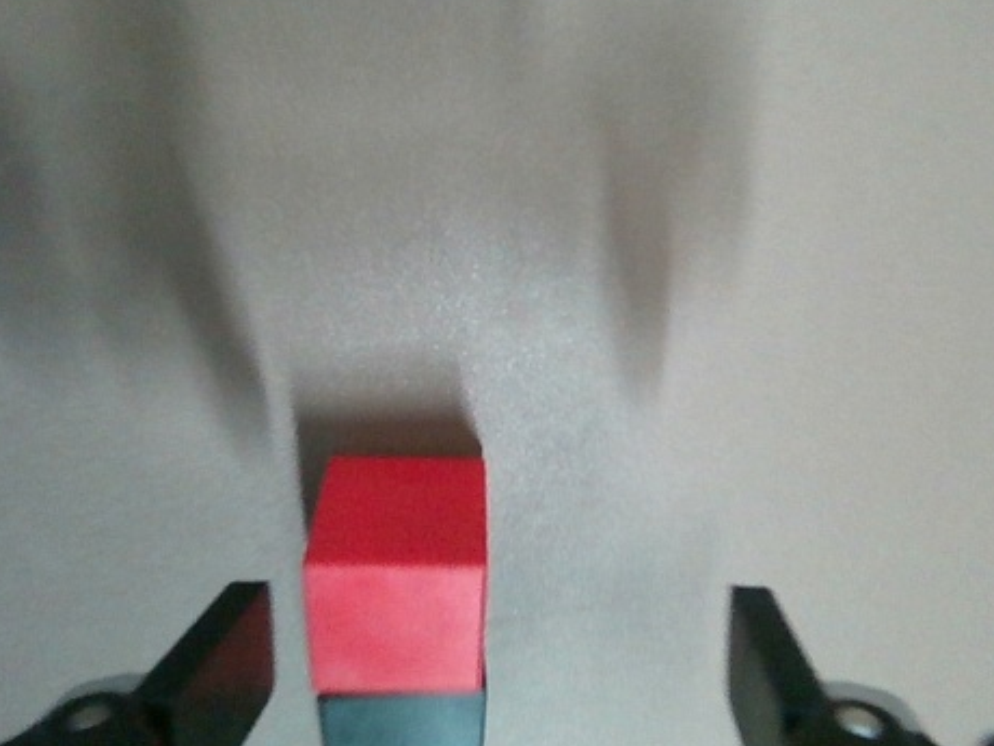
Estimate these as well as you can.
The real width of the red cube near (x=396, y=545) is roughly 3.2 cm.
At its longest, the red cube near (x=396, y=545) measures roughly 4.7 cm.
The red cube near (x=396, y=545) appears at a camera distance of 15.3 cm.
